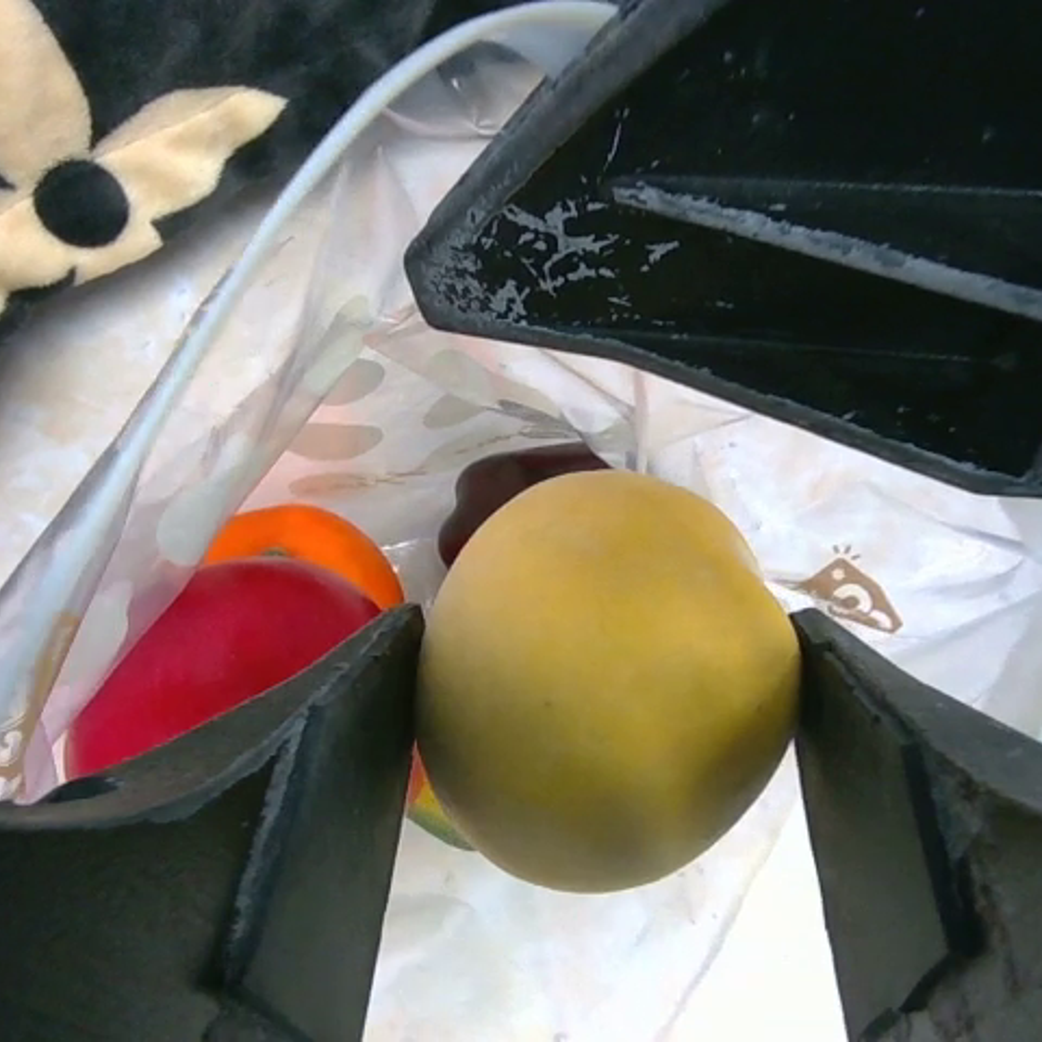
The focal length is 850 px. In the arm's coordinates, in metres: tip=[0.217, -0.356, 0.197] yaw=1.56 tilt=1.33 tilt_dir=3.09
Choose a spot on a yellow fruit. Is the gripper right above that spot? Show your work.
Yellow fruit: pixel (606, 678)
Where the gripper would land: (607, 631)
Offset right in the picture ≈ -0.006 m
Offset up in the picture ≈ -0.017 m
Picture right, in the arm's axes = (cos(yaw), sin(yaw)) = (cos(1.56), sin(1.56)) = (0.011, 1.000)
Picture up, in the arm's axes = (-sin(yaw), cos(yaw)) = (-1.000, 0.011)
Move = offset right · picture right + offset up · picture up = -0.006 · (0.011, 1.000) + (-0.017) · (-1.000, 0.011) = (0.017, -0.006) m
Target = tip + move = (0.217, -0.356) + (0.017, -0.006) = (0.234, -0.362) m
Length of the move = √(0.017² + (-0.006)²) = 0.018 m
Lined up (within 0.02 m)? 0.018 < 0.02, so yes
